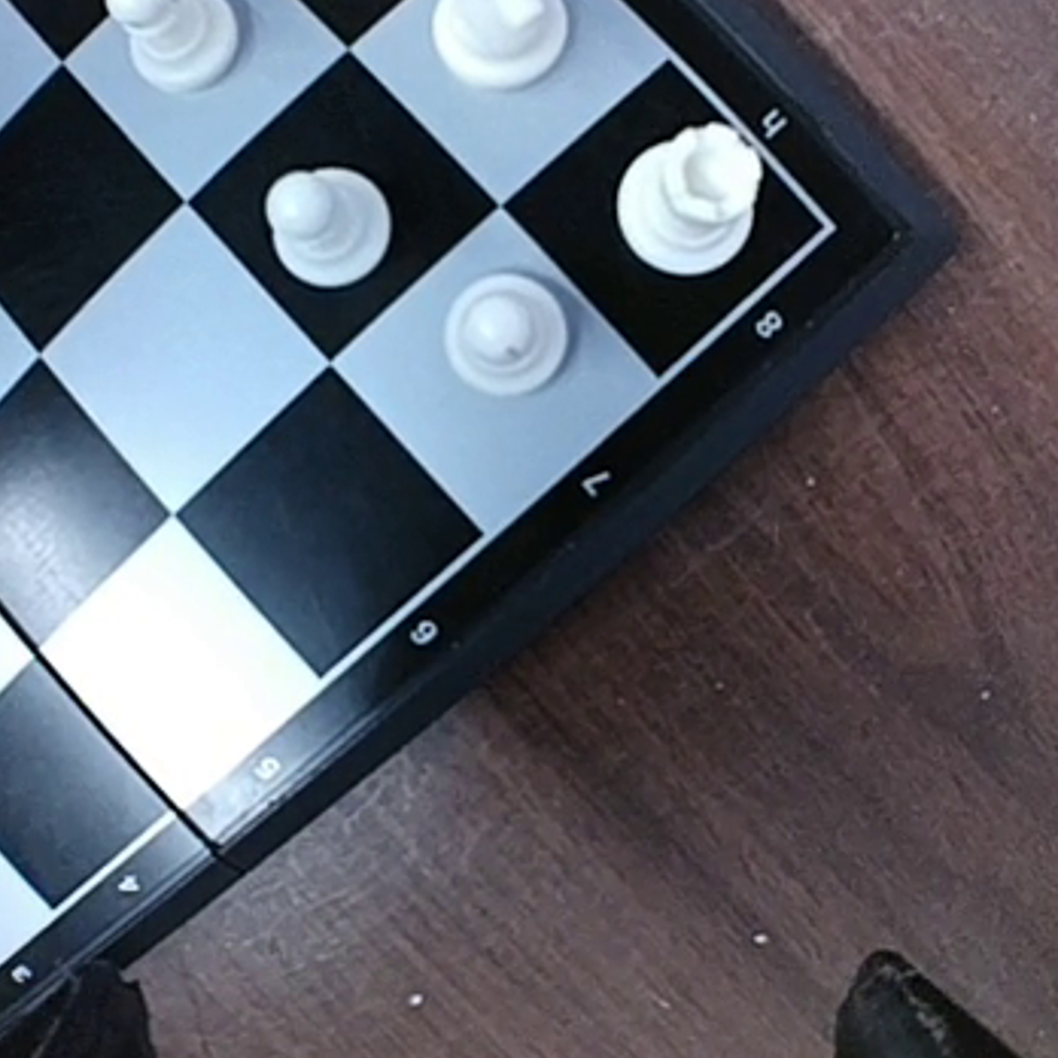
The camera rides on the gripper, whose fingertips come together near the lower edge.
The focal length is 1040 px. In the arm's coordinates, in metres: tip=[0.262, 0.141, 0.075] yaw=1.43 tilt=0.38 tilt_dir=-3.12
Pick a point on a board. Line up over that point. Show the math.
Board: pixel (92, 354)
Going straight down, the gripper lands at: (515, 798)
Error right in the image ~ -0.058 m
Error up in the image ~ 0.070 m
Image right, in the arm's axes = (cos(yaw), sin(yaw)) = (cos(1.43), sin(1.43)) = (0.140, 0.990)
Image up, in the arm's axes = (-sin(yaw), cos(yaw)) = (-0.990, 0.140)
Move = error right * image right + error up * image up = -0.058 * (0.140, 0.990) + 0.070 * (-0.990, 0.140) = (-0.077, -0.048) m
New position = tip + move = (0.262, 0.141) + (-0.077, -0.048) = (0.185, 0.093) m
Distance to move = sqrt((-0.077)**2 + (-0.048)**2) = 0.091 m
Lined up to begin with (within 0.02 m)? 0.091 >= 0.02, so no
